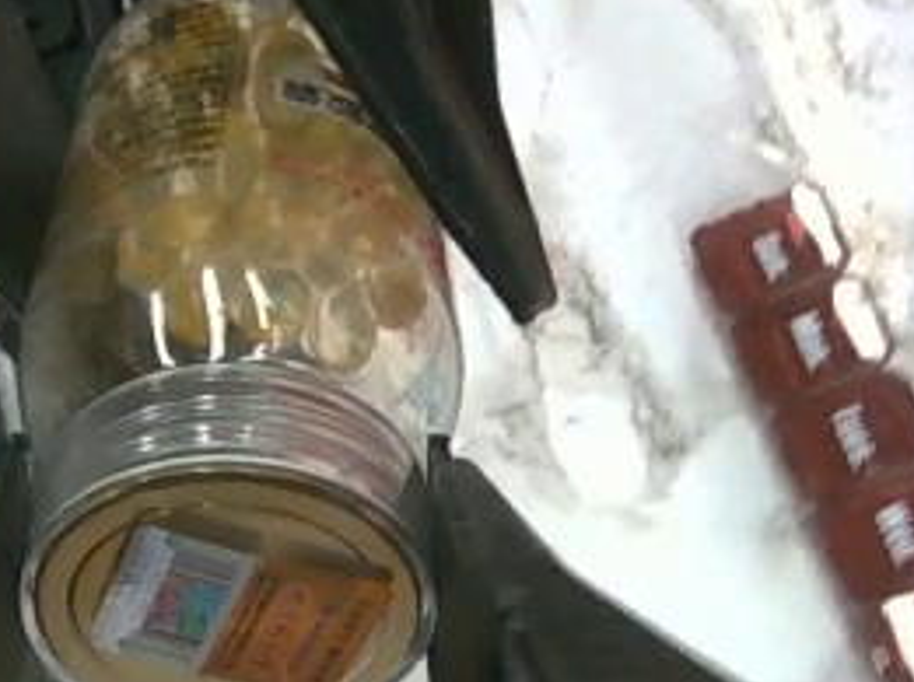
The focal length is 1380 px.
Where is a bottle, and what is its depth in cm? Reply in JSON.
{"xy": [243, 365], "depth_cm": 13.0}
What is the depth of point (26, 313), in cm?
16.6
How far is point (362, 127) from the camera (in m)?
0.160
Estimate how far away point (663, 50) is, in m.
0.431
